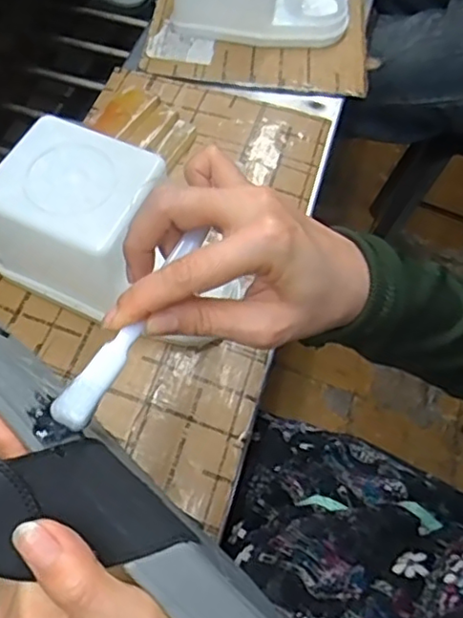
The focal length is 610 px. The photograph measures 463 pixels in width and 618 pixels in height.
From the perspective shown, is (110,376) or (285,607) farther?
(285,607)

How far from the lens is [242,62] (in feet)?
2.099

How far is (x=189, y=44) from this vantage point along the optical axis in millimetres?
650

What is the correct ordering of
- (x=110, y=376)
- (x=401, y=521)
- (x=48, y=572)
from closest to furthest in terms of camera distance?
(x=48, y=572)
(x=110, y=376)
(x=401, y=521)

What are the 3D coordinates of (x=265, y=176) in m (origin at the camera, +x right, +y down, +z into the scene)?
(0.031, -0.124, 0.554)

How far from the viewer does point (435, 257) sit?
61.43 inches

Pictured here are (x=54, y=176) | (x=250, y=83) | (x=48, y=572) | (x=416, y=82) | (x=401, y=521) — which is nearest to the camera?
(x=48, y=572)

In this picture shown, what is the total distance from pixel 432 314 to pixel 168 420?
0.204m

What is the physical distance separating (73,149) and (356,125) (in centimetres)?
61.7

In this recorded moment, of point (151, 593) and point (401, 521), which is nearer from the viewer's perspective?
point (151, 593)

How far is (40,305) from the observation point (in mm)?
475

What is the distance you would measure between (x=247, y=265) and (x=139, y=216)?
0.170ft

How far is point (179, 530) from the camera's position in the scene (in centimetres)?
25.4

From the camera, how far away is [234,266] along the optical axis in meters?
0.257

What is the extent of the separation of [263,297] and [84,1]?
0.635 metres

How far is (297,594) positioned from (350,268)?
0.258 metres

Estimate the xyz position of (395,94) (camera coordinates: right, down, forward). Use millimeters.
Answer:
(229, -304, 850)

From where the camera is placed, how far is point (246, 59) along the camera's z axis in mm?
644

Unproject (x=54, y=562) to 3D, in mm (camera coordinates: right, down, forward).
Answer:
(-62, 87, 218)

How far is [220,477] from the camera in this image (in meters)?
0.433

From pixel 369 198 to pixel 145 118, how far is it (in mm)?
1222

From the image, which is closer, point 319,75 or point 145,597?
point 145,597

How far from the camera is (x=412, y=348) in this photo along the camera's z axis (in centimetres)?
34.4
